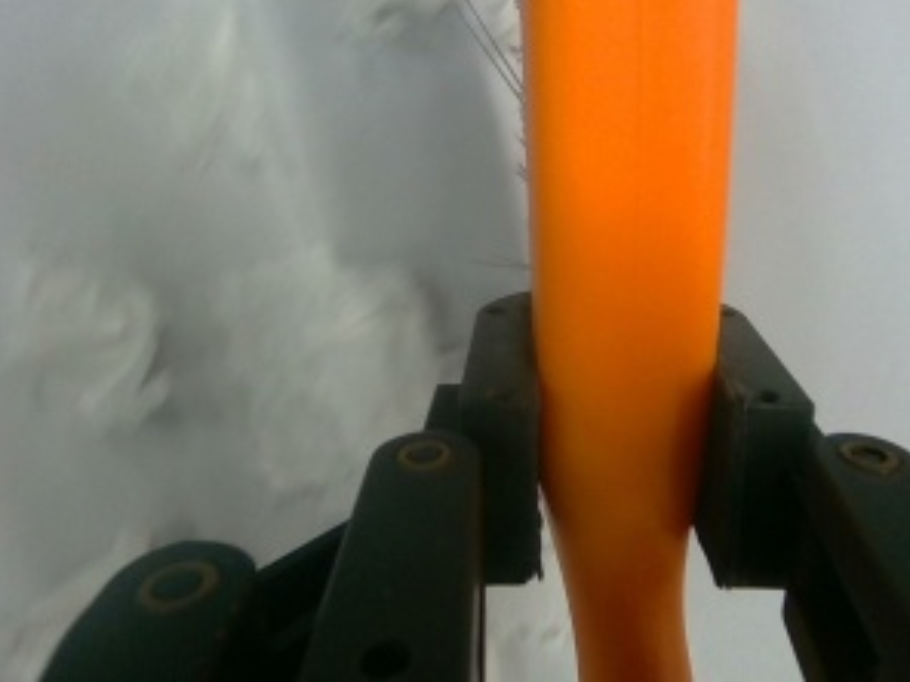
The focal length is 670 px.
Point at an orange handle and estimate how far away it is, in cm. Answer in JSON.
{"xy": [631, 4], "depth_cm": 6.8}
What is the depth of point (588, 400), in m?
0.08
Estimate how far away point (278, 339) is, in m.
0.16
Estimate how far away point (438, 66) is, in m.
0.17
